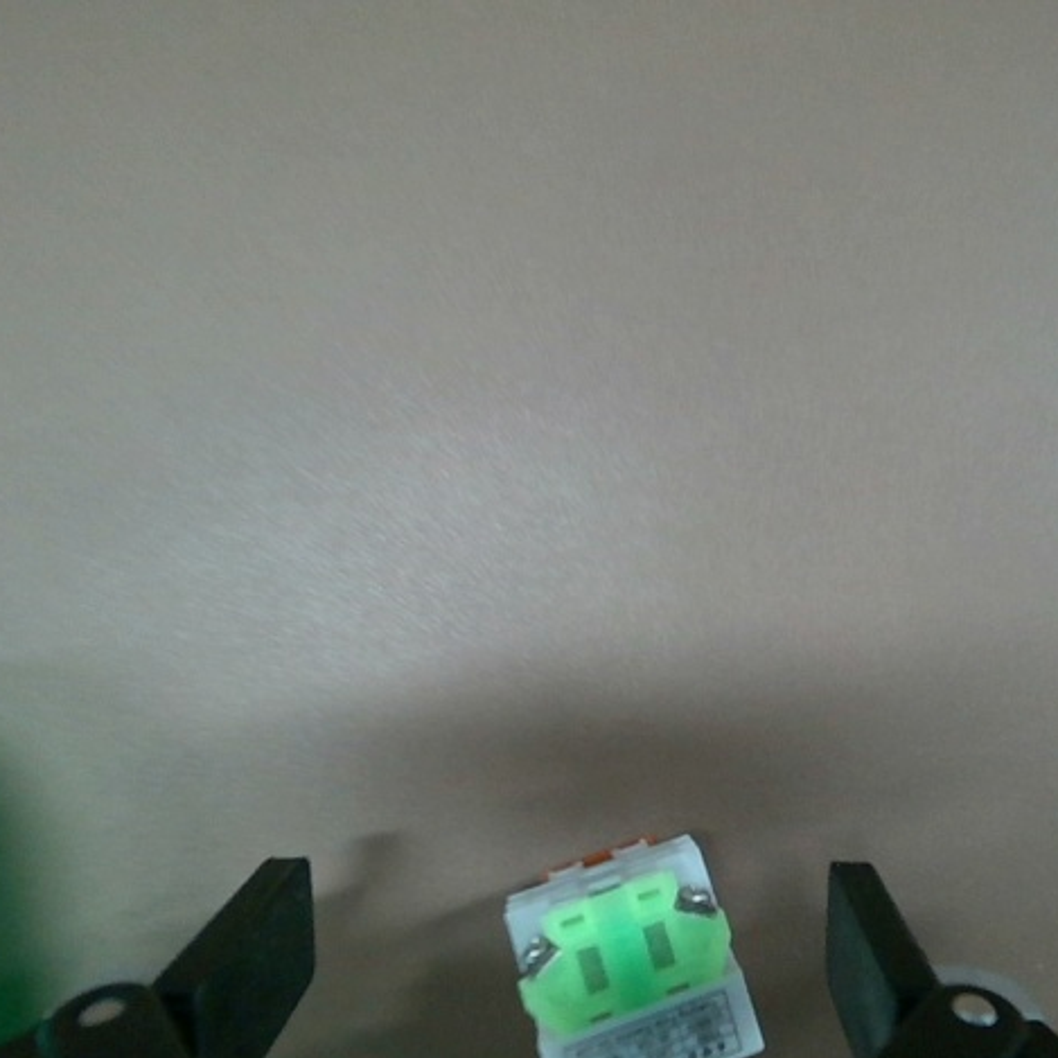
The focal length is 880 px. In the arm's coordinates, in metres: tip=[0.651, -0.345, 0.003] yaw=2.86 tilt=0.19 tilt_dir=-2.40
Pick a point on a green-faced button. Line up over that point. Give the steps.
Green-faced button: at (635, 980)
Going straight down, the gripper lands at: (572, 881)
Gap right in the picture ≈ 0.011 m
Gap up in the picture ≈ -0.016 m
Picture right, in the arm's axes = (cos(yaw), sin(yaw)) = (cos(2.86), sin(2.86)) = (-0.961, 0.278)
Picture up, in the arm's axes = (-sin(yaw), cos(yaw)) = (-0.278, -0.961)
Move = gap right × picture right + gap up × picture up = 0.011 × (-0.961, 0.278) + (-0.016) × (-0.278, -0.961) = (-0.006, 0.018) m
Goal = tip + move = (0.651, -0.345) + (-0.006, 0.018) = (0.645, -0.327) m
Length of the move = √((-0.006)² + 0.018²) = 0.019 m
Lined up to begin with (within 0.02 m)? 0.019 < 0.02, so yes
